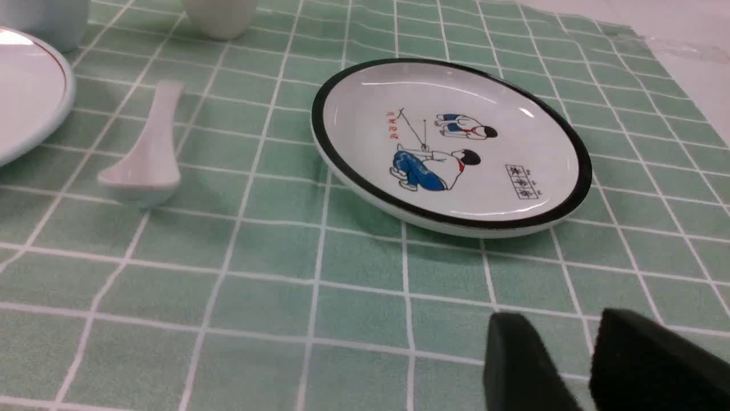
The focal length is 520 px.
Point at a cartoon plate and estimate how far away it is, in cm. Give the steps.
Pixel: (451, 145)
Endpoints: (311, 114), (590, 184)
Span in pixels = √((590 − 311)² + (184 − 114)²) = 288 px
Actual span ≈ 18.6 cm
Depth = focal length × actual span / span in pixels = 520 × 18.6 / 288 = 33.6 cm
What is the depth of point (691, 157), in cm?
42.2
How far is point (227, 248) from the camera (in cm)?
27.8
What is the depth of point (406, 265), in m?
0.290
